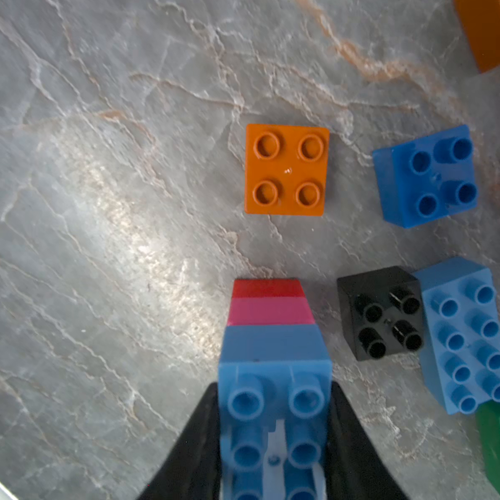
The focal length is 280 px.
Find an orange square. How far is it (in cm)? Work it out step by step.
Position in the image: (285, 150)
Opposite edges: (245, 168), (326, 171)
Size in the image = √((326 − 245)² + (171 − 168)²) = 81 px
Real size ≈ 3.1 cm
Depth = focal length × real size / size in the image = 280 × 3.1 / 81 = 10.7 cm
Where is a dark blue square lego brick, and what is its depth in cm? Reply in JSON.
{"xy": [425, 170], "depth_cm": 10.7}
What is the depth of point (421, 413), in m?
0.159
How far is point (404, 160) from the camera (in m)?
0.111
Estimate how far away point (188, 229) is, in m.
0.129
